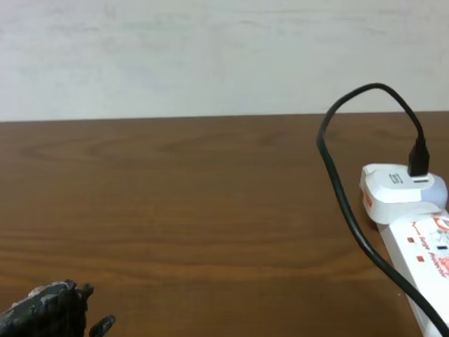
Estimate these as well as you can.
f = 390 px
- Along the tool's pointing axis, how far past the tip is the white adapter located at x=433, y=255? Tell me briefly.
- 0.18 m along the approach axis.
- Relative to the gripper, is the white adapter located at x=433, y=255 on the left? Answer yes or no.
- no
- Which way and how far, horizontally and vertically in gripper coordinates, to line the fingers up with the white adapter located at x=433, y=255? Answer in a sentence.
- The gripper should go 0.13 m to the right and 0.11 m down.
